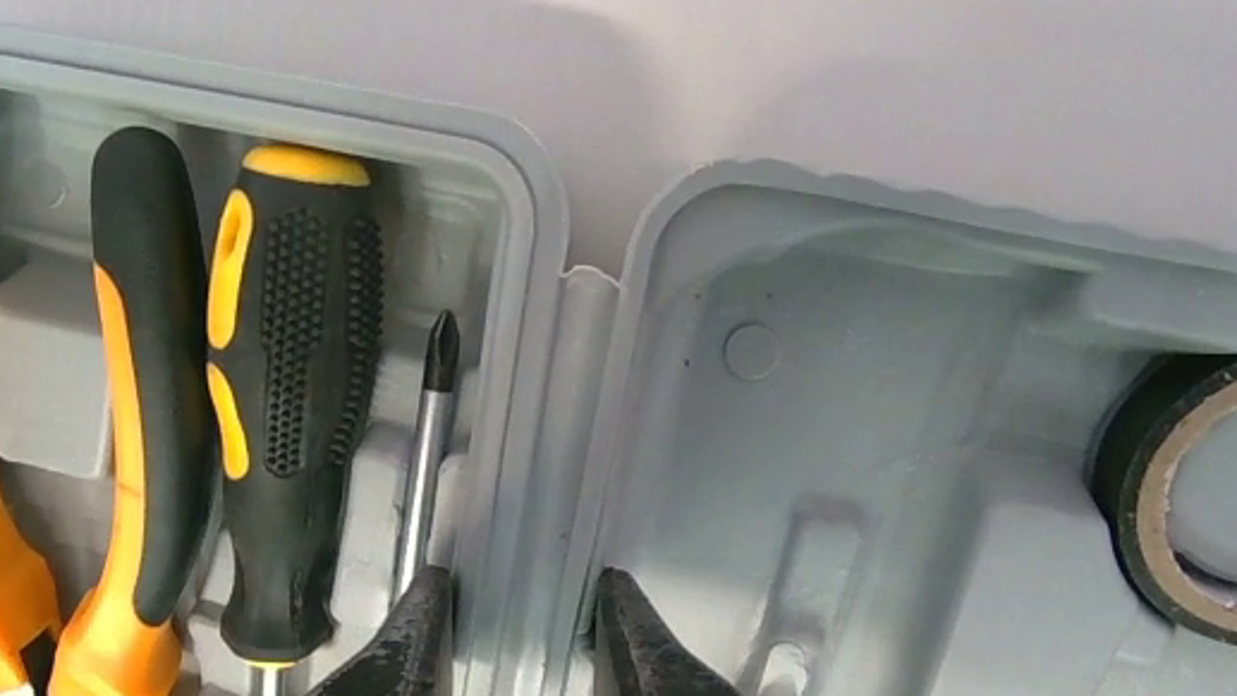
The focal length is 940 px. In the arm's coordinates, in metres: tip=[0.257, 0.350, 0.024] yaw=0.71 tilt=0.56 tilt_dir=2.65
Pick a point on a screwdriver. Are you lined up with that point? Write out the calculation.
Screwdriver: at (297, 271)
Going straight down, the gripper lands at: (529, 585)
Error right in the picture ≈ -0.031 m
Error up in the picture ≈ 0.050 m
Picture right, in the arm's axes = (cos(yaw), sin(yaw)) = (cos(0.71), sin(0.71)) = (0.758, 0.652)
Picture up, in the arm's axes = (-sin(yaw), cos(yaw)) = (-0.652, 0.758)
Move = error right * picture right + error up * picture up = -0.031 * (0.758, 0.652) + 0.050 * (-0.652, 0.758) = (-0.056, 0.018) m
Goal = tip + move = (0.257, 0.350) + (-0.056, 0.018) = (0.201, 0.368) m
Length of the move = sqrt((-0.056)^2 + 0.018^2) = 0.059 m
Lined up (within 0.02 m)? 0.059 >= 0.02, so no
